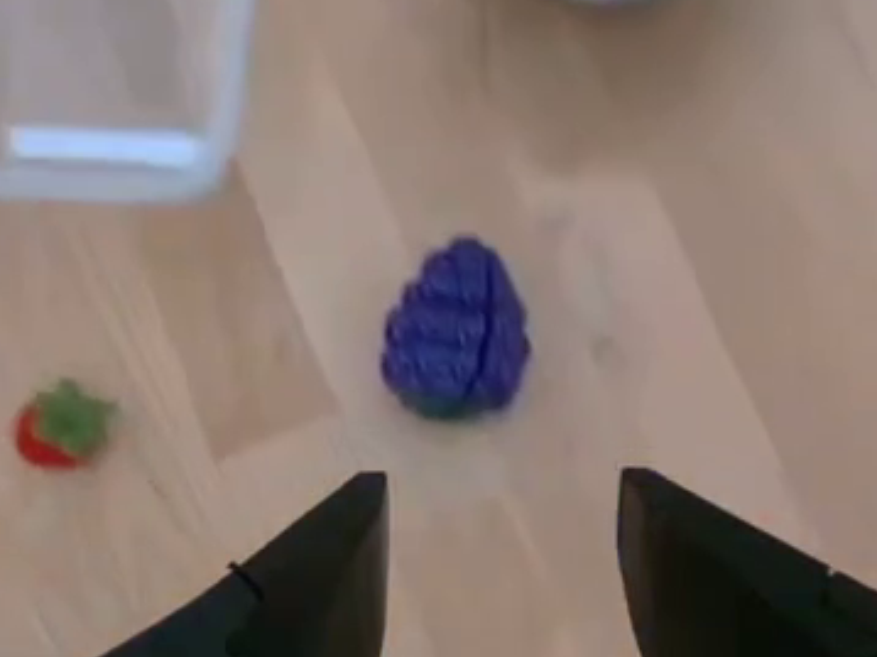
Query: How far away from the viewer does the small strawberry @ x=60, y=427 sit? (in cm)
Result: About 27.4 cm
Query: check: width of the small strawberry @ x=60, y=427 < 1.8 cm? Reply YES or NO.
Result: NO
